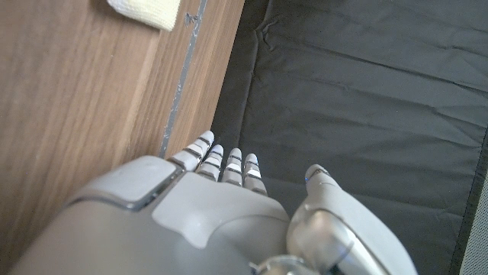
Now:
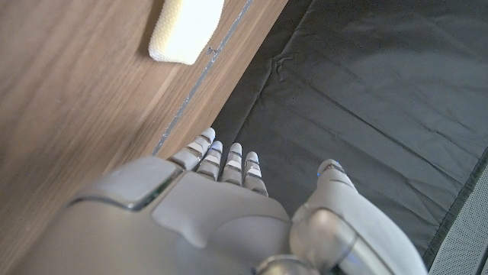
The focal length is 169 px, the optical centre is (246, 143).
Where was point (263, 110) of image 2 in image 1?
[262, 87]
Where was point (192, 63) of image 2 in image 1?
[171, 28]
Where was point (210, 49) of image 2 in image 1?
[189, 16]
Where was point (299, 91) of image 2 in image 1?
[294, 54]
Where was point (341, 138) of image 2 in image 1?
[352, 89]
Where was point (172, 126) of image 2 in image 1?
[171, 124]
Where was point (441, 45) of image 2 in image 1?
out of view
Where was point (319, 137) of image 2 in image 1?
[328, 95]
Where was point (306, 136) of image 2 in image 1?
[315, 98]
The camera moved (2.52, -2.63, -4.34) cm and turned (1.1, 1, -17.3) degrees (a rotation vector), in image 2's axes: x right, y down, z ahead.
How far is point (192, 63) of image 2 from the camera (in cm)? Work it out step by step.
Match in image 1: (171, 28)
Lens distortion: small, but non-square pixels can throw off triangulation
Depth by eye ≈ 20.1 cm
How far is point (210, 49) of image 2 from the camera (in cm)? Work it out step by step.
Match in image 1: (189, 16)
Lens distortion: small, but non-square pixels can throw off triangulation
Depth by eye ≈ 26.3 cm
